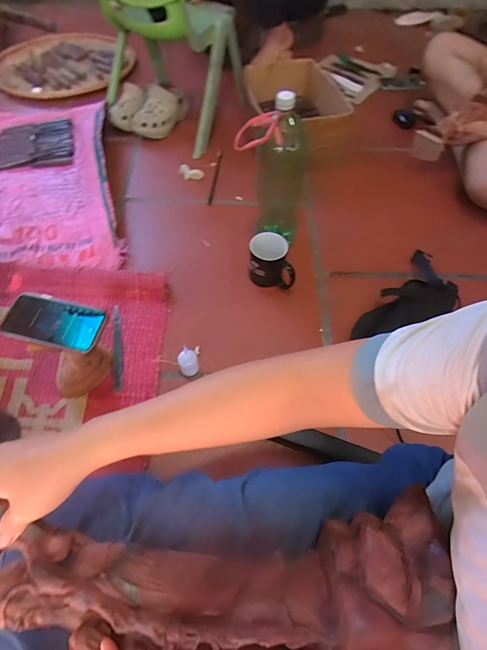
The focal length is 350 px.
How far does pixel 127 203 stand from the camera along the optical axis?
36.68 inches

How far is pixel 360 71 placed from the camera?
4.335 ft

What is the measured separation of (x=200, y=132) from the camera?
1019 mm

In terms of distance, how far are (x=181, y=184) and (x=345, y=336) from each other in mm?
610

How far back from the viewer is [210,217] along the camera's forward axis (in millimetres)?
889

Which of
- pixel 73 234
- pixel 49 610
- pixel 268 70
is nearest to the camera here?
pixel 49 610

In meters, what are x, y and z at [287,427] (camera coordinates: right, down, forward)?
(0.044, 0.101, 0.342)

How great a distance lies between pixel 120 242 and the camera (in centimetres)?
82.7

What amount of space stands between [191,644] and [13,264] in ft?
2.65

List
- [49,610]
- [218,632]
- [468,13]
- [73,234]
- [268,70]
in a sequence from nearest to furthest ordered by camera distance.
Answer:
[218,632] < [49,610] < [73,234] < [268,70] < [468,13]

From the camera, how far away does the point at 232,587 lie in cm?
32.5

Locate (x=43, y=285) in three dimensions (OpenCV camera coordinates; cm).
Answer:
(-44.0, -8.7, 76.1)

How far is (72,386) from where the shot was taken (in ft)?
2.11

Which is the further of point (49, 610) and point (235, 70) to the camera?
point (235, 70)

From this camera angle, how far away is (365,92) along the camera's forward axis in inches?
49.08

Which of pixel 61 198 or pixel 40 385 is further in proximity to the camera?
pixel 61 198

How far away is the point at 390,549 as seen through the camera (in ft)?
0.99

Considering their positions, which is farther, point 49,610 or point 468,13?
point 468,13

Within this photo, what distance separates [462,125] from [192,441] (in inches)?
41.59

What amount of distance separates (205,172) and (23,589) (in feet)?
3.12

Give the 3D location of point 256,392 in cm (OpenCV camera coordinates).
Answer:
(1.2, 6.4, 32.7)

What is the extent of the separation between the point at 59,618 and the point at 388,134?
135.3cm

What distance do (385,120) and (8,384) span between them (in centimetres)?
133.0
